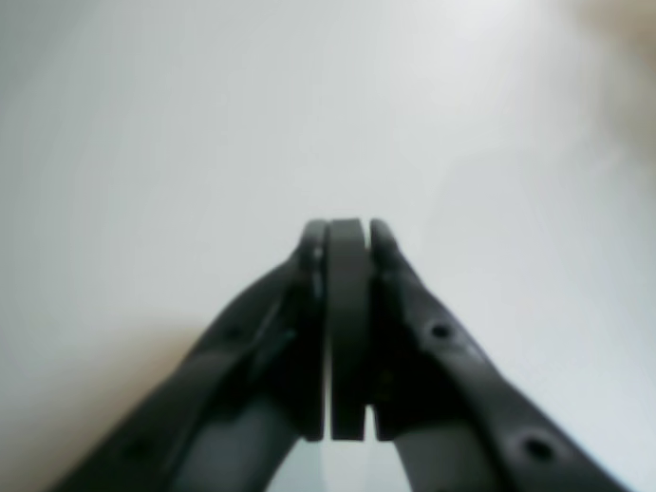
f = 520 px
Pick the nearer of the spot at pixel (302, 81) and the spot at pixel (16, 309). the spot at pixel (16, 309)
what depth is the spot at pixel (639, 460) at
Report lengths in inches. 5.6 in
In three-dimensional space, how far apart are the spot at pixel (569, 308) and the spot at pixel (16, 309) in inches? 7.0 in
How far is the spot at pixel (265, 307) from me, looking through this camera in inches? 3.5 in
Find the distance between the spot at pixel (127, 231) and the camera. Report lengths in inches. 7.1 in
